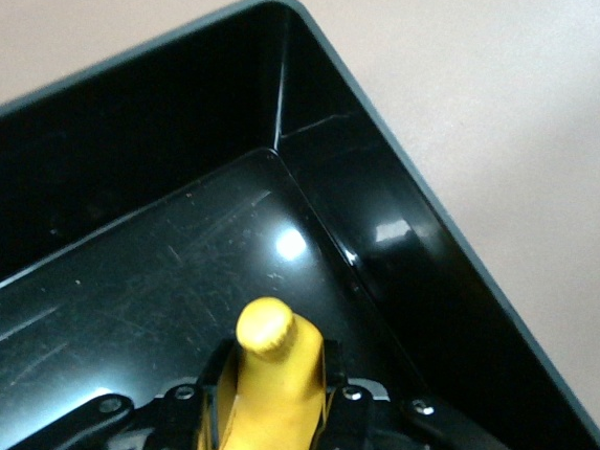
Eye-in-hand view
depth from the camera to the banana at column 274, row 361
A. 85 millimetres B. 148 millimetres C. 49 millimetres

B

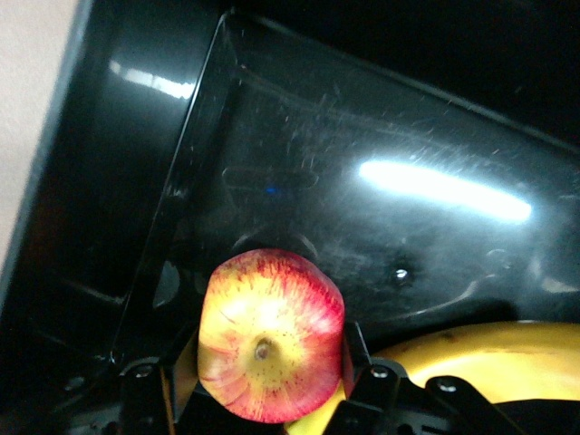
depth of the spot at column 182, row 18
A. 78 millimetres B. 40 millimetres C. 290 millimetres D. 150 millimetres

D

